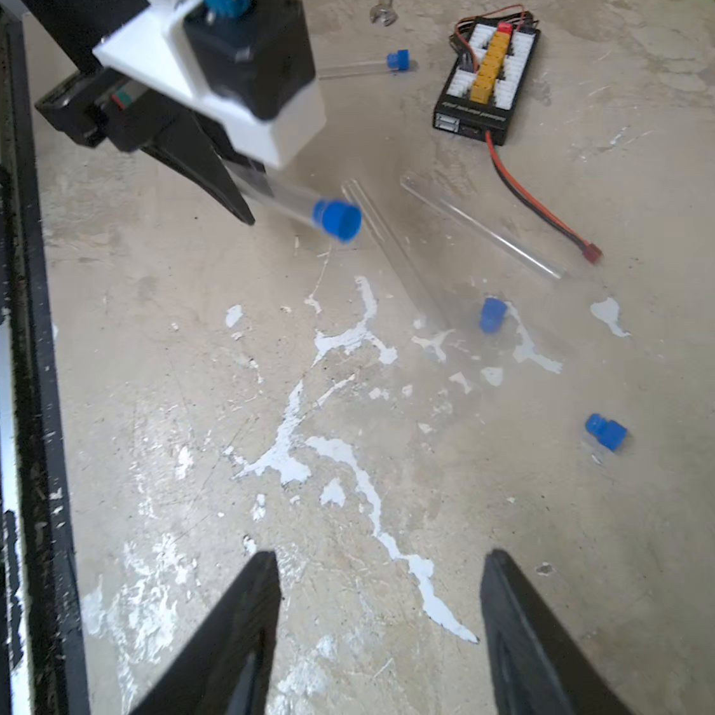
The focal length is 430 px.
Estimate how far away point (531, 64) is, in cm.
39.9
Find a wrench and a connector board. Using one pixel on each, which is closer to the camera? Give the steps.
Wrench: at (381, 14), depth ≈ 46.0 cm
Connector board: at (475, 109), depth ≈ 37.4 cm
Compare the depths: 37.4 < 46.0
Closer to the camera: connector board
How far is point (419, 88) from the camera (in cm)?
41.3
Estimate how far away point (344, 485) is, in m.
0.27
